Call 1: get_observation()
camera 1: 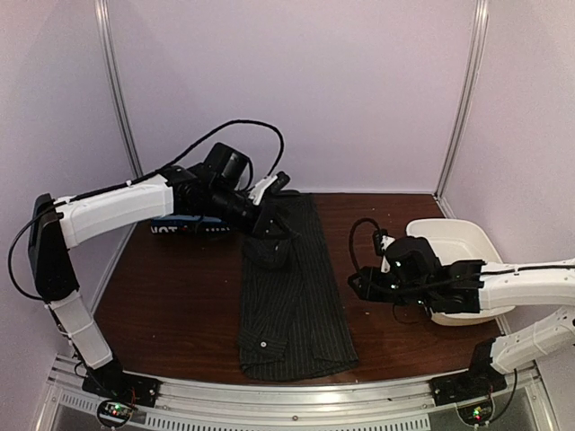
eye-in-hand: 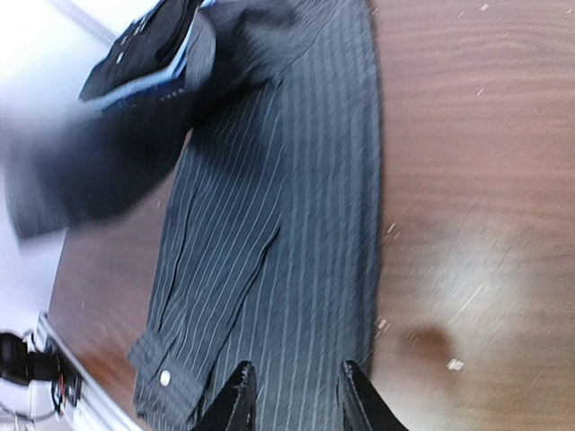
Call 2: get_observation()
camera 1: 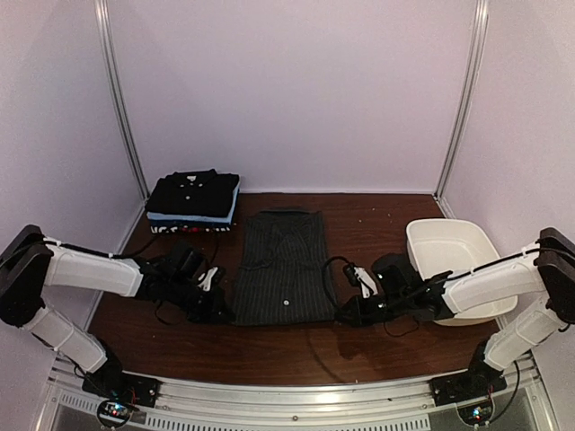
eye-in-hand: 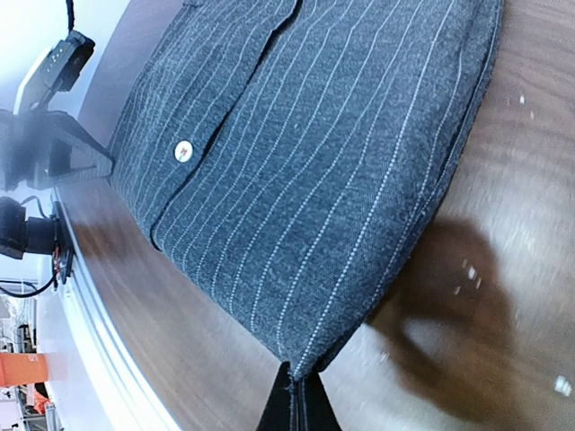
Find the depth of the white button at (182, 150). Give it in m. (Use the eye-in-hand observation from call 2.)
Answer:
0.176 metres.
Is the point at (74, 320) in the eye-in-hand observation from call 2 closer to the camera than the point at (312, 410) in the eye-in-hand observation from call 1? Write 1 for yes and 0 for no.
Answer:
0
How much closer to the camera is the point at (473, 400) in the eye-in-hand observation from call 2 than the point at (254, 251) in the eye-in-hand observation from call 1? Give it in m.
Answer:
0.180 metres.
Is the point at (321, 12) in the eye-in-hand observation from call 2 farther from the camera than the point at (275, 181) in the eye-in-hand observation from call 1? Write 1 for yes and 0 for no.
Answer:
0
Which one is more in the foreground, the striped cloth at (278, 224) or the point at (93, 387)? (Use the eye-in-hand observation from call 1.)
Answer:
The striped cloth at (278, 224).
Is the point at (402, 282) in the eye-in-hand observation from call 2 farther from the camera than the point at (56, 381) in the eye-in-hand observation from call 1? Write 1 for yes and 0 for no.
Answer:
0
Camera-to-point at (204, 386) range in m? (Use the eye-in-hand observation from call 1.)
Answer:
0.244 metres.
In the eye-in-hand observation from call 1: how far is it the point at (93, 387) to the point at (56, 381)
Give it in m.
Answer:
0.133 metres.
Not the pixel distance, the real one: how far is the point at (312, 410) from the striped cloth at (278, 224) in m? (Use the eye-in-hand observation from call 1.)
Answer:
0.157 metres.
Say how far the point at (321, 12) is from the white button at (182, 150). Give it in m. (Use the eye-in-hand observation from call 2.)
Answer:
0.117 metres.
